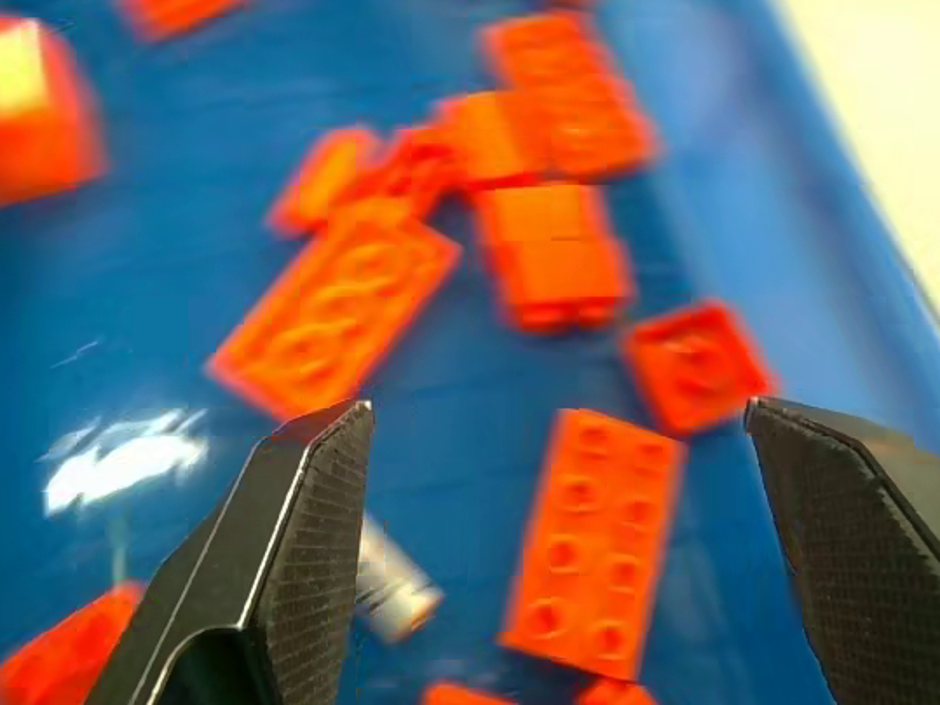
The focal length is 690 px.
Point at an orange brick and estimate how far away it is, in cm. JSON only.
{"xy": [597, 536], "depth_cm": 15.5}
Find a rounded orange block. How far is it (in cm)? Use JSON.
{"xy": [11, 128], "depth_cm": 17.2}
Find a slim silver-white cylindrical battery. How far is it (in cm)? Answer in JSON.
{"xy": [400, 597], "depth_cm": 14.6}
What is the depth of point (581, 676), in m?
0.149
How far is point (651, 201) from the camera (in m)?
0.201
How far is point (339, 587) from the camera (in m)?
0.082
